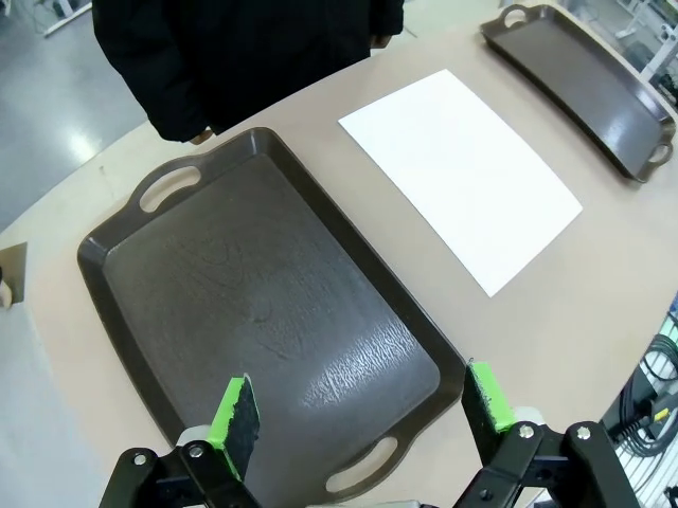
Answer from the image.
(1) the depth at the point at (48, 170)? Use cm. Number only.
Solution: 143.1
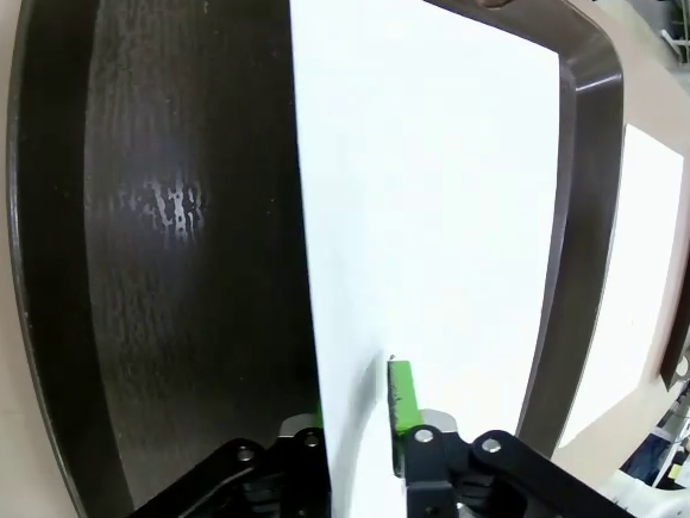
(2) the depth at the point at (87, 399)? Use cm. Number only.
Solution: 11.8
